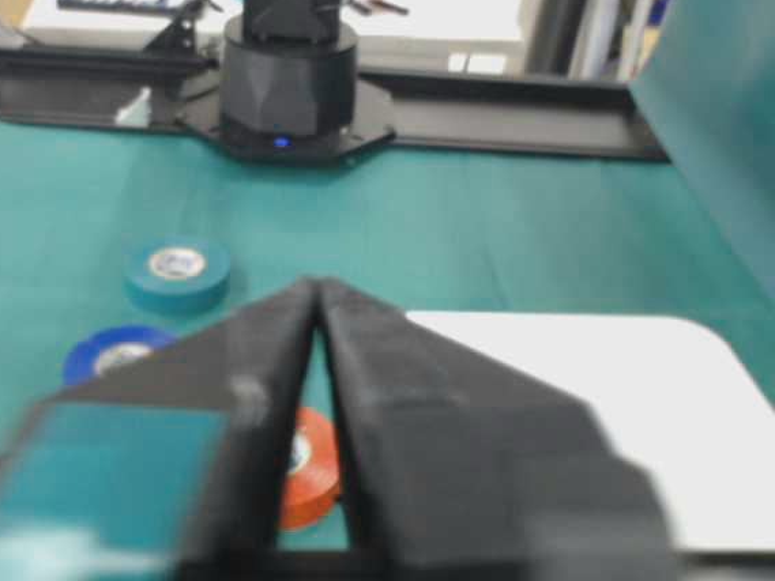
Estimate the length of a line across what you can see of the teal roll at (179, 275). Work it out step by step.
True size: about 6.8 cm
Edge pixels: (125, 275), (228, 275)
Size in pixels = 228 - 125 = 103 px
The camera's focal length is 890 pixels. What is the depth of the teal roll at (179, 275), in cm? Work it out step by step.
Distance = focal length * true size / size in pixels = 890 * 6.8 / 103 = 58.8 cm
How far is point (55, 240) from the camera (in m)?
0.650
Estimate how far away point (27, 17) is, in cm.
121.1
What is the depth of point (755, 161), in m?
0.714
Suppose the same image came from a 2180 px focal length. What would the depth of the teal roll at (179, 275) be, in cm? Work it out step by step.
Distance = focal length * true size / size in pixels = 2180 * 6.8 / 103 = 143.9 cm
